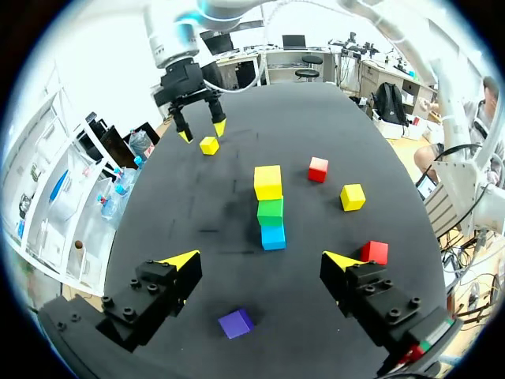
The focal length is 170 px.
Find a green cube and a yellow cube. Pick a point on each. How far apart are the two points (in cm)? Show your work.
Green cube: pixel (271, 209), depth: about 19.5 cm
Yellow cube: pixel (353, 199), depth: about 21.8 cm
Gap across the image: about 12.5 cm
Depth gap = 21.8 - 19.5 = 2.3 cm
Distance = sqrt(gap across the image^2 + depth gap^2) = sqrt(12.5^2 + 2.3^2) = 12.7 cm
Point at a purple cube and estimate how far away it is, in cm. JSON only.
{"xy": [235, 324], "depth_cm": 14.7}
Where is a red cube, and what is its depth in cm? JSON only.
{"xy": [318, 169], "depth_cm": 26.0}
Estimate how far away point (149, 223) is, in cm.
28.2
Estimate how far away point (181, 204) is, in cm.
29.7
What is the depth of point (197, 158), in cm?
37.4
